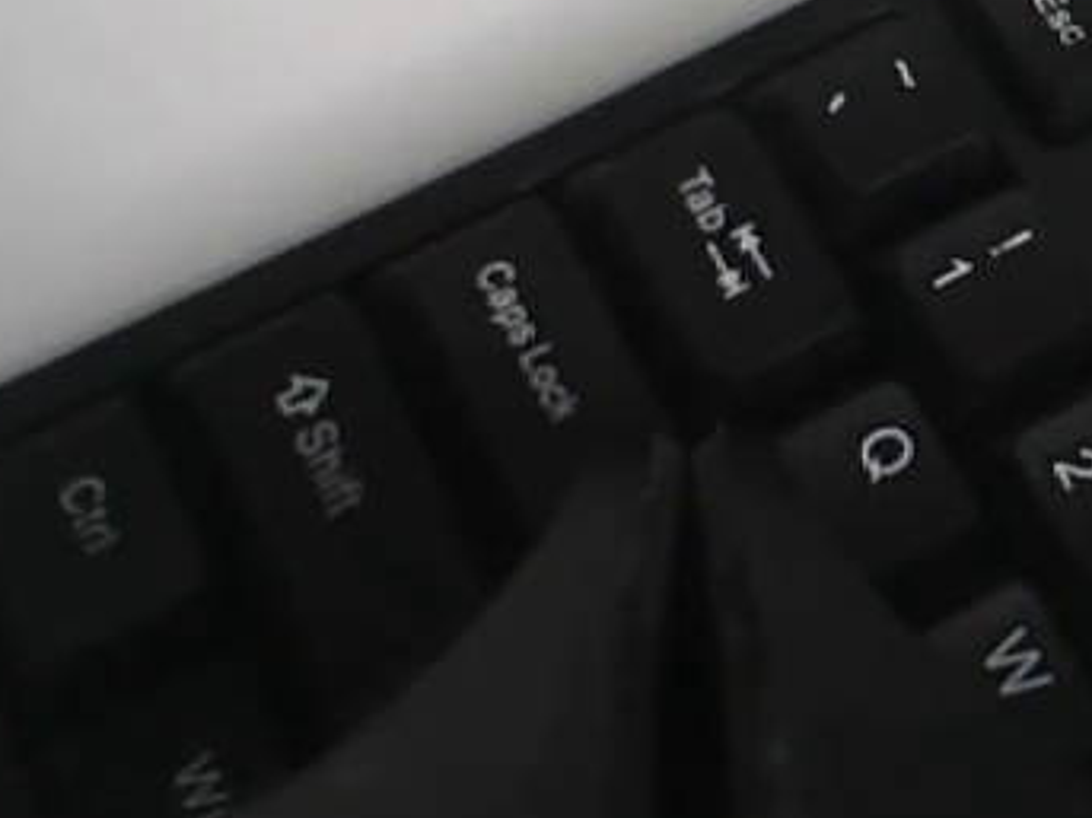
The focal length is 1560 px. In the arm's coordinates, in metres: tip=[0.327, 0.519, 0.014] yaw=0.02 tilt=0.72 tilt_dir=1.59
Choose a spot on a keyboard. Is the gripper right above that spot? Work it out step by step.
Keyboard: at (1007, 230)
Spot straight below the gripper: (674, 655)
Offset right in the picture ≈ 0.029 m
Offset up in the picture ≈ 0.033 m
Picture right, in the arm's axes = (cos(yaw), sin(yaw)) = (cos(0.02), sin(0.02)) = (1.000, 0.020)
Picture up, in the arm's axes = (-sin(yaw), cos(yaw)) = (-0.020, 1.000)
Move = offset right × picture right + offset up × picture up = 0.029 × (1.000, 0.020) + 0.033 × (-0.020, 1.000) = (0.028, 0.034) m
New position = tip + move = (0.327, 0.519) + (0.028, 0.034) = (0.355, 0.553) m
Distance to move = √(0.028² + 0.034²) = 0.044 m
Lined up (within 0.02 m)? 0.044 ≥ 0.02, so no
